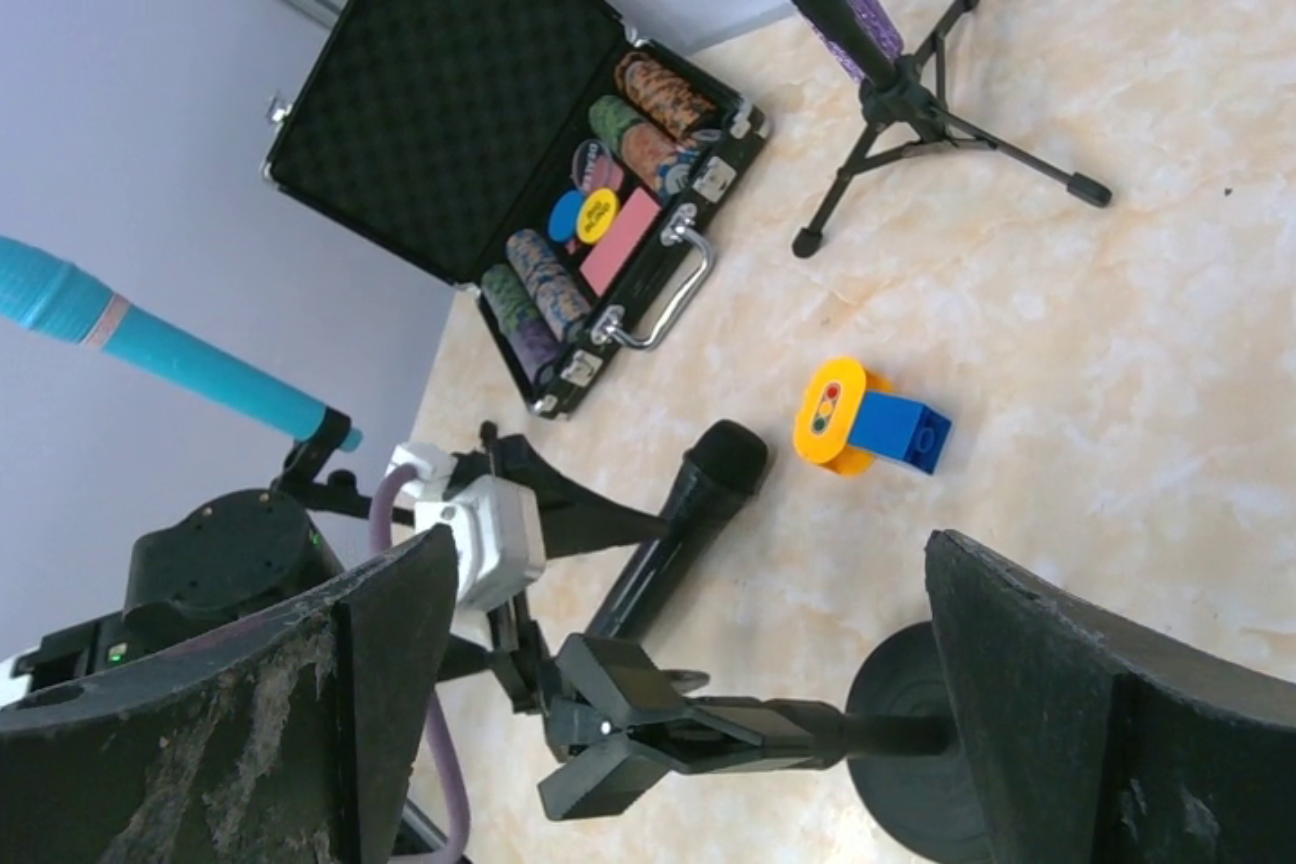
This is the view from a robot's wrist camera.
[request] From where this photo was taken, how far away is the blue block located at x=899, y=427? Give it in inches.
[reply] 15.9in, roughly.
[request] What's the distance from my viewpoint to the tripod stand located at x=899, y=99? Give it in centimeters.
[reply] About 42.0cm.
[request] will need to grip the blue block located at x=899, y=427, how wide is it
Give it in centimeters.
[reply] About 3.2cm across.
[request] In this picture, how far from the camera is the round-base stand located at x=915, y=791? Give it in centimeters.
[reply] It's about 36.6cm away.
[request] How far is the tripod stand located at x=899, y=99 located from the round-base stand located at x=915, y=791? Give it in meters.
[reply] They're about 0.354m apart.
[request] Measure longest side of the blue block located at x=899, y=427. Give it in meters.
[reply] 0.047m.
